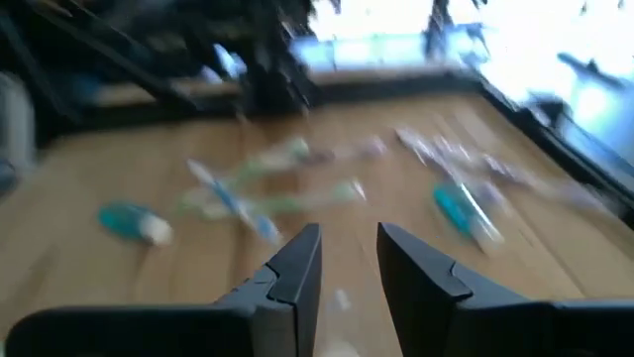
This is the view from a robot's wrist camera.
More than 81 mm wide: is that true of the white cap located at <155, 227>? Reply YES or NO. NO
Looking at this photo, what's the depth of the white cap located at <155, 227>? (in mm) 336 mm
